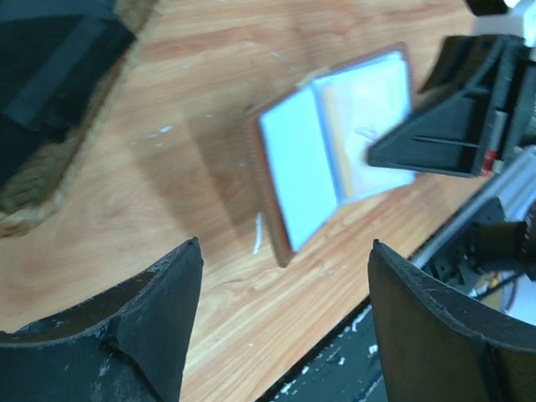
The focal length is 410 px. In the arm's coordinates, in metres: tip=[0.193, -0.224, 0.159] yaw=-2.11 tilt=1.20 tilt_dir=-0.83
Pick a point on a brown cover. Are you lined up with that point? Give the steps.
Brown cover: pixel (272, 212)
Going straight down, the gripper lands at: (150, 265)
Offset right in the picture ≈ 0.049 m
Offset up in the picture ≈ 0.031 m
Picture right, in the arm's axes = (cos(yaw), sin(yaw)) = (cos(-2.11), sin(-2.11)) = (-0.513, -0.858)
Picture up, in the arm's axes = (-sin(yaw), cos(yaw)) = (0.858, -0.513)
Move = offset right × picture right + offset up × picture up = 0.049 × (-0.513, -0.858) + 0.031 × (0.858, -0.513) = (0.001, -0.058) m
New position = tip + move = (0.193, -0.224) + (0.001, -0.058) = (0.194, -0.282) m
Length of the move = √(0.001² + (-0.058)²) = 0.058 m
Lined up (within 0.02 m)? 0.058 ≥ 0.02, so no
